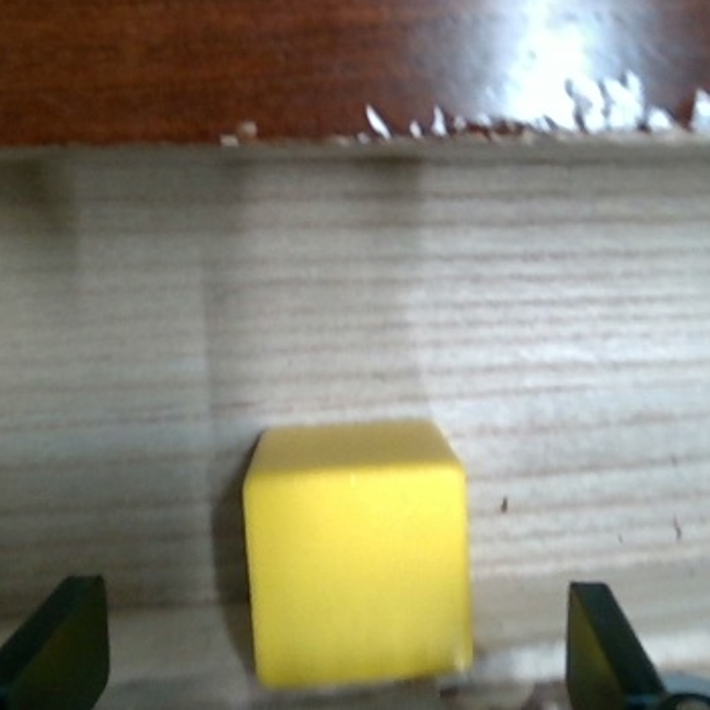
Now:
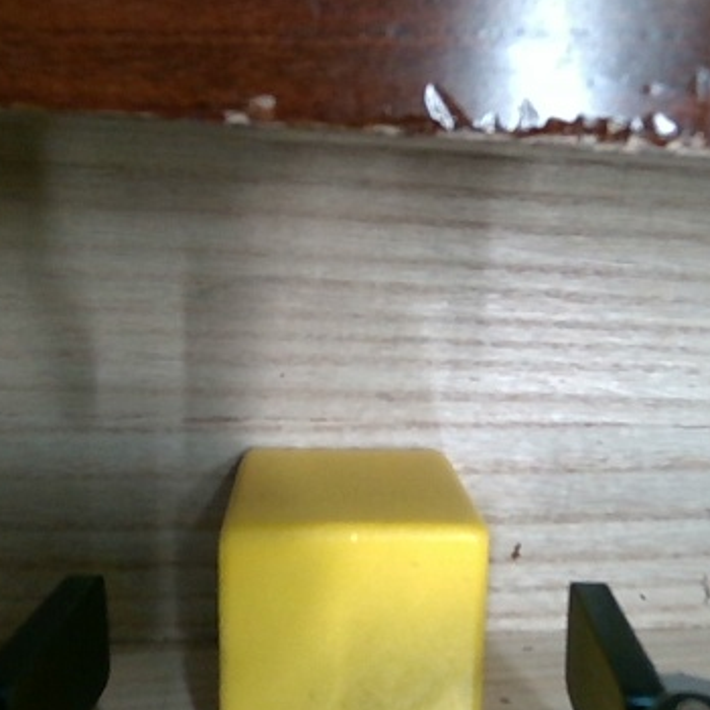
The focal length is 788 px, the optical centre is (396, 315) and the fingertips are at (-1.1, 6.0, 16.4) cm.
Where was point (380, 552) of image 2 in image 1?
[376, 492]
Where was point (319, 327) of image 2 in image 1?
[318, 320]
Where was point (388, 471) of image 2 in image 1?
[383, 435]
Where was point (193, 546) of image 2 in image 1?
[224, 516]
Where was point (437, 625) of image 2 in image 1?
[428, 553]
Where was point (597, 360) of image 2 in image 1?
[560, 331]
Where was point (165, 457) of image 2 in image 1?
[196, 440]
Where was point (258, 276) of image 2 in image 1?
[263, 281]
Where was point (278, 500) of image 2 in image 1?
[288, 457]
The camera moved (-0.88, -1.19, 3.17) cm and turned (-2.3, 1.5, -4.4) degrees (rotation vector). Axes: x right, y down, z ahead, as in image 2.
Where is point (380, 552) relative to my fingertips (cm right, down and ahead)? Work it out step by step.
Same point in image 1: (376, 492)
Lens distortion: small
Corrected for the turn = (376, 492) rotated by (2.3, -1.5, 4.4) degrees = (343, 456)
Disparity in y = 456 - 552 = -96 px
Pixels from centre = 456 - 315 = 141 px
Depth = (focal length * move down - pixels from centre * move ahead) / disparity = (788 * (-1.19) - 141 * 3.17) / (-96) = (-937.72 - 446.97) / (-96) = -1384.69 / (-96) = 14.4 cm
Right of the camera = (x - centre x) * depth / focal length = (380 - 396) * 14.4 / 788 = -0.3 cm
Down from the camera = (y - centre y) * depth / focal length = (552 - 315) * 14.4 / 788 = 4.3 cm
Offset = (right, down, depth) - fingertips = (-0.3, 4.3, 14.4) - (-1.1, 6.0, 16.4) = (0.8, -1.7, -2.0) cm
Is that point where the fingertips would close? no
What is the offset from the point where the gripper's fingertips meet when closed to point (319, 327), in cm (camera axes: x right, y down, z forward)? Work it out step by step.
Same point in image 1: (318, 320)
Lens distortion: small
Corrected for the turn = (318, 320) rotated by (2.3, -1.5, 4.4) degrees = (298, 282)
Disparity in y = 282 - 327 = -45 px
Pixels from centre = 282 - 315 = -33 px
Depth = (focal length * move down - pixels from centre * move ahead) / disparity = (788 * (-1.19) - (-33) * 3.17) / (-45) = (-937.72 - (-104.61)) / (-45) = -833.11 / (-45) = 18.5 cm
Right of the camera = (x - centre x) * depth / focal length = (319 - 396) * 18.5 / 788 = -1.8 cm
Down from the camera = (y - centre y) * depth / focal length = (327 - 315) * 18.5 / 788 = 0.3 cm
Offset = (right, down, depth) - fingertips = (-1.8, 0.3, 18.5) - (-1.1, 6.0, 16.4) = (-0.7, -5.7, 2.1) cm
Is that point where the fingertips would close? no
